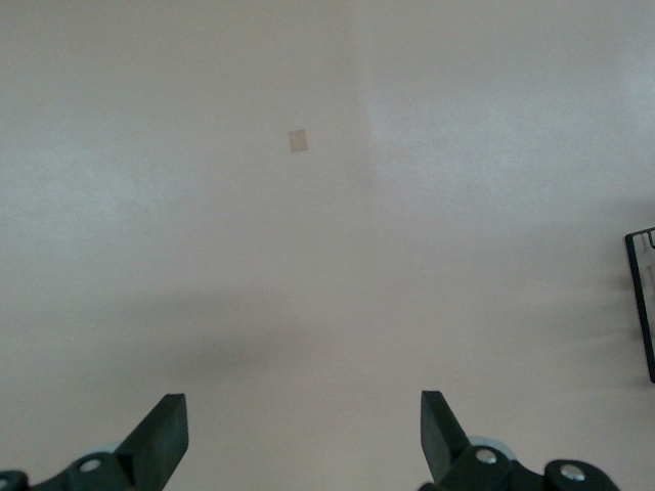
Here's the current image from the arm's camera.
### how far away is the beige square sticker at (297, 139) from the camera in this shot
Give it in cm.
54.7 centimeters.

